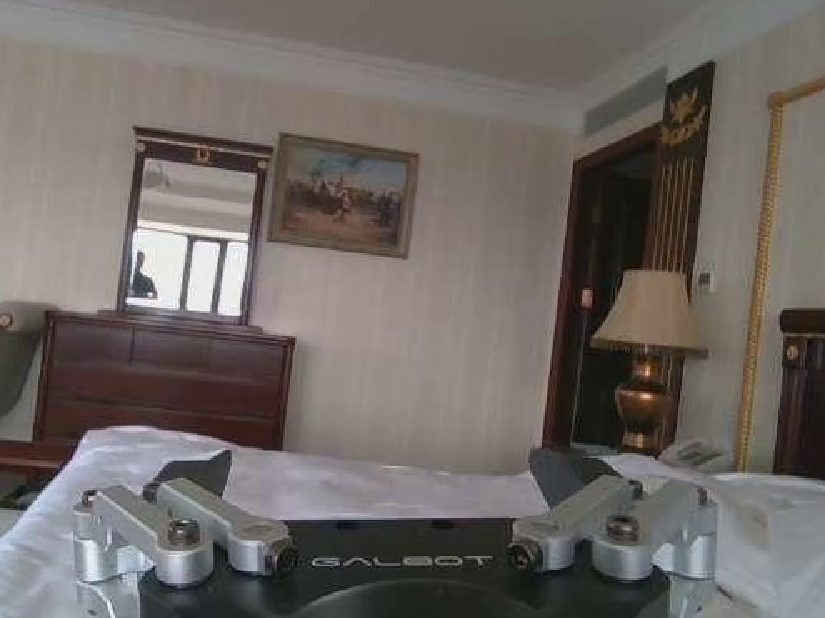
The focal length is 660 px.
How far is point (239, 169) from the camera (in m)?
3.576
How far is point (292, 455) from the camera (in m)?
1.647
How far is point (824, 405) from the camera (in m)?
2.004
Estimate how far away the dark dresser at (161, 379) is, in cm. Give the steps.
True size ≈ 113.2 cm
Edges: (40, 374), (286, 386)
Size in the image = √((286 - 40)² + (386 - 374)²) = 246 px
Distance from the camera = focal length · true size / size in the image = 660 · 113.2 / 246 = 303.7 cm
